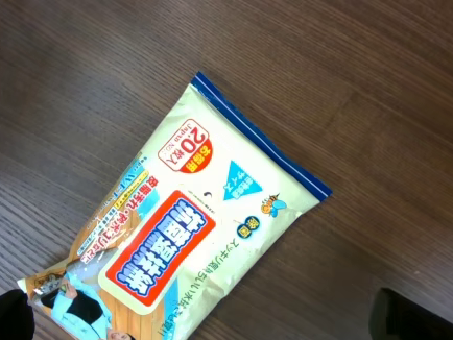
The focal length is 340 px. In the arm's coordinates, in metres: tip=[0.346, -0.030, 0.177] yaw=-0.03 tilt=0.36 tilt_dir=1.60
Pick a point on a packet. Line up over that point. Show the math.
Packet: pixel (209, 194)
Where the gripper would land: (205, 212)
Gap right in the picture ≈ 0.003 m
Gap up in the picture ≈ 0.013 m
Picture right, in the arm's axes = (cos(yaw), sin(yaw)) = (cos(-0.03), sin(-0.03)) = (1.000, -0.030)
Picture up, in the arm's axes = (-sin(yaw), cos(yaw)) = (0.030, 1.000)
Move = gap right * picture right + gap up * picture up = 0.003 * (1.000, -0.030) + 0.013 * (0.030, 1.000) = (0.003, 0.013) m
New position = tip + move = (0.346, -0.030) + (0.003, 0.013) = (0.349, -0.017) m
Length of the move = sqrt(0.003^2 + 0.013^2) = 0.013 m
Lined up before moving (within 0.02 m)? 0.013 < 0.02, so yes
